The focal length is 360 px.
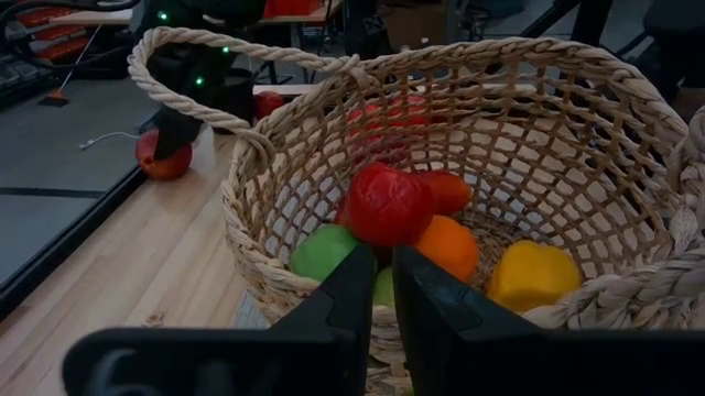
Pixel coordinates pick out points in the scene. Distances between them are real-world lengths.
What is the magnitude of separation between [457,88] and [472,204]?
0.446ft

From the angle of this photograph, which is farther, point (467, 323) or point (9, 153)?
point (9, 153)

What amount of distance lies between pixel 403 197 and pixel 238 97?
0.49m

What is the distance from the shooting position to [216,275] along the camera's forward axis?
1.319 feet

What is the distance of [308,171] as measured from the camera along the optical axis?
0.33 metres

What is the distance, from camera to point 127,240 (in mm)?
456

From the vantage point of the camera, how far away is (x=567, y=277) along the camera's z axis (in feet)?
0.94

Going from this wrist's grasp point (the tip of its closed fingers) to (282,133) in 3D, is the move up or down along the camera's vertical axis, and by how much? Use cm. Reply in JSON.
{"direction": "up", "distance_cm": 7.2}

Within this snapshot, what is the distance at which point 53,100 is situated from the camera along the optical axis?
3533 millimetres

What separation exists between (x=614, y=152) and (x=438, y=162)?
15.4cm

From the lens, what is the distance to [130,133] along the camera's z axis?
2995 millimetres

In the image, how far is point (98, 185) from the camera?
237.0 cm

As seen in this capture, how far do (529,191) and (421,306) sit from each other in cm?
32.1

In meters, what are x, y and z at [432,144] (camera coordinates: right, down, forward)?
(0.078, -0.059, 0.364)

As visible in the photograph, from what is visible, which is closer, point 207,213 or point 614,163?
point 614,163

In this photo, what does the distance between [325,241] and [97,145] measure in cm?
327.3

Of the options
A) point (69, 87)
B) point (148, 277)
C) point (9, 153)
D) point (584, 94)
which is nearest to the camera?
point (584, 94)

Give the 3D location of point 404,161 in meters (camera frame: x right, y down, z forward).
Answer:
(0.051, -0.043, 0.372)

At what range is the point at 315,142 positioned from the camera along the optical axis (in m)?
0.31

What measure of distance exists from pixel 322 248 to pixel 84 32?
189.94 inches

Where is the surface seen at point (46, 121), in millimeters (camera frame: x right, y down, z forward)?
(-2856, -751, 3264)

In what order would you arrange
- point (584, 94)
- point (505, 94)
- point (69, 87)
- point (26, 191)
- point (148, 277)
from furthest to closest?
point (69, 87) > point (26, 191) > point (148, 277) > point (505, 94) > point (584, 94)

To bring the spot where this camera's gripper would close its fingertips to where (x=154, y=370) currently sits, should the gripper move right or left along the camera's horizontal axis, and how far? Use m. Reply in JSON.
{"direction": "left", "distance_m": 0.030}

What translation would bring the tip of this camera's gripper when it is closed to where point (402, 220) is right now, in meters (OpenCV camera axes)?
(0.028, -0.004, 0.181)

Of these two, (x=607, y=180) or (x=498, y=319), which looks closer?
(x=498, y=319)

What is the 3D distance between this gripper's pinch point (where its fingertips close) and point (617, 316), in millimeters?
102

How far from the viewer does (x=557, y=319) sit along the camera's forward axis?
138mm
